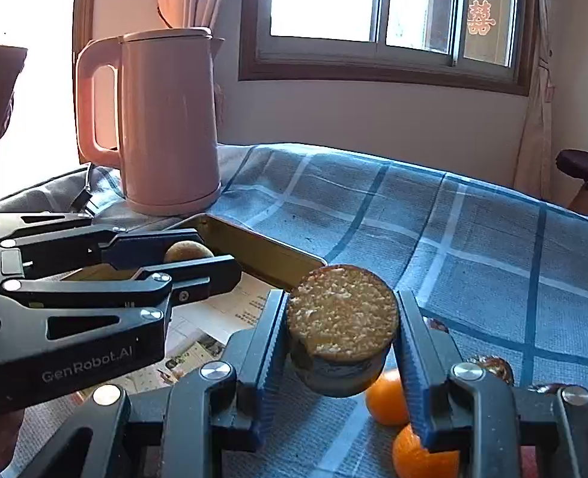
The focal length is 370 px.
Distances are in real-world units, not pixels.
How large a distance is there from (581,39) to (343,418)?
8.666 ft

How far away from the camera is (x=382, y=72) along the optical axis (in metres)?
1.345

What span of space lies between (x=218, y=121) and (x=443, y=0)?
1310 mm

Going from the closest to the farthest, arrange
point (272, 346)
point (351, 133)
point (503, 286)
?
1. point (272, 346)
2. point (503, 286)
3. point (351, 133)

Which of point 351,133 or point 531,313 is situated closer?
point 531,313

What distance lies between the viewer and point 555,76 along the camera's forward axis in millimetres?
1832

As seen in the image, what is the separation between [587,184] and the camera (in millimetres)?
1488

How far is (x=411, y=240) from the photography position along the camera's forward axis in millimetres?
374

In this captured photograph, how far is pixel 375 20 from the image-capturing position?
1299 mm

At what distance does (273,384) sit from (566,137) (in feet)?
8.677

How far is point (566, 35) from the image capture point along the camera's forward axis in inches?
64.83

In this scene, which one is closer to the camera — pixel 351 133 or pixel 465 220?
pixel 465 220

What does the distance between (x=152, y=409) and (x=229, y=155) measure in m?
0.529

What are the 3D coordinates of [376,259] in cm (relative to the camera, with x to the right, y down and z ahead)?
(8.2, 2.1, 36.5)

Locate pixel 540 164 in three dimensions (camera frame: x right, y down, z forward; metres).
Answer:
(1.555, -0.451, 1.927)

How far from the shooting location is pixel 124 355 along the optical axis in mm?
100

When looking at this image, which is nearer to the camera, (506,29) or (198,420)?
(198,420)

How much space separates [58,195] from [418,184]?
48.3cm

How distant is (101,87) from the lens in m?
0.928

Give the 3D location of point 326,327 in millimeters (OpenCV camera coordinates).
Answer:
(9, 25, 101)

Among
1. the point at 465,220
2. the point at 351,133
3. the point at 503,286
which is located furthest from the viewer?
the point at 351,133

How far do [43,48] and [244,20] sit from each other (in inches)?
26.12

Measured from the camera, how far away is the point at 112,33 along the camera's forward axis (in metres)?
0.877
